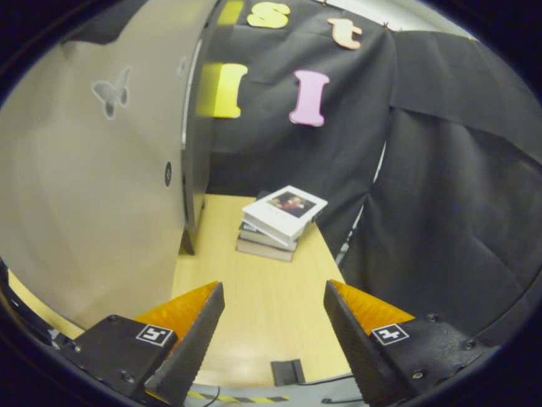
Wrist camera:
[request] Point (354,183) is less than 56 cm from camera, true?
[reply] nope
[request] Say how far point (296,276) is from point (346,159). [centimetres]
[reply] The distance from point (296,276) to point (346,159) is 65.2 cm.
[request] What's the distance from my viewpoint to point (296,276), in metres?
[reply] Along the camera's viewing axis, point (296,276) is 0.489 m out.
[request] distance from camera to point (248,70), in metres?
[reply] Point (248,70) appears at a camera distance of 0.653 m.
